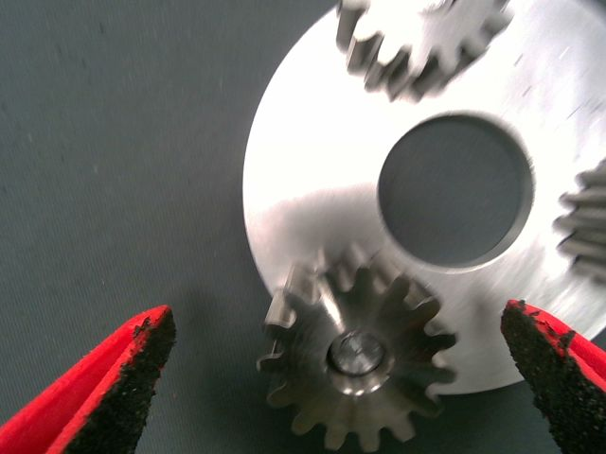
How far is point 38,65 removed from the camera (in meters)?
0.121

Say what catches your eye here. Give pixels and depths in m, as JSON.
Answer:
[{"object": "dark grey gear", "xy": [388, 312], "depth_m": 0.090}, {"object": "round silver plate", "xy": [312, 189], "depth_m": 0.118}]

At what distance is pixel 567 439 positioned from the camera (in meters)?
0.072

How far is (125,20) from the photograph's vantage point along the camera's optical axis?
12.1 cm

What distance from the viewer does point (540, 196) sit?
120mm

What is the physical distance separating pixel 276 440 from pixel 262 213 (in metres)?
0.085

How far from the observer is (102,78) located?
0.399ft

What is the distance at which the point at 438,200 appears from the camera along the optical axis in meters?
0.125

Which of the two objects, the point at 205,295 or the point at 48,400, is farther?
the point at 205,295

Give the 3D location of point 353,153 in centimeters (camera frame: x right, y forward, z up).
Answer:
(1.4, 11.8, 2.2)

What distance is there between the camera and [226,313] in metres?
0.128

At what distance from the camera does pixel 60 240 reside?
0.411ft

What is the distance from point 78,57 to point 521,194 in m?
0.159

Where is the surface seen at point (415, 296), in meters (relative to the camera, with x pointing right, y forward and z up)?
(0.027, 0.093, -0.019)

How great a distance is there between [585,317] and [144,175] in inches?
6.23

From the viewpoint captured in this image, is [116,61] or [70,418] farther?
[116,61]

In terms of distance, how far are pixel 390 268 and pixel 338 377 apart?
0.031 m
